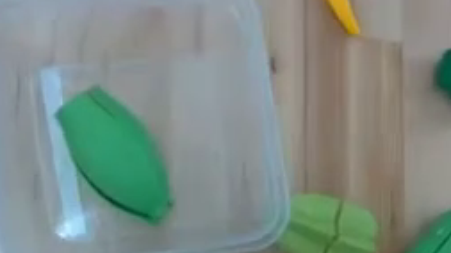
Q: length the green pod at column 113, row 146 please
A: 3.5 inches
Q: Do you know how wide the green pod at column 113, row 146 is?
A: 1.9 inches
